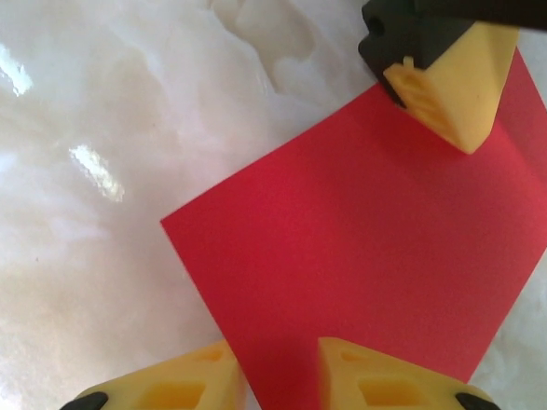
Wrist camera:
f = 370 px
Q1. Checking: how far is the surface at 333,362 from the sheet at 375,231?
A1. Approximately 2.7 inches.

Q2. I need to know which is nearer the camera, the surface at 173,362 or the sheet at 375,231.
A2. The surface at 173,362.

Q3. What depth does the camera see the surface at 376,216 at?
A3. Approximately 5.3 inches.

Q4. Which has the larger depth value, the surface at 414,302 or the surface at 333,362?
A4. The surface at 414,302.

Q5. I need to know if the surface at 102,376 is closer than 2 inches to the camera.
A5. No.

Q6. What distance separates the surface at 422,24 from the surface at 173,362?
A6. Approximately 4.0 inches.

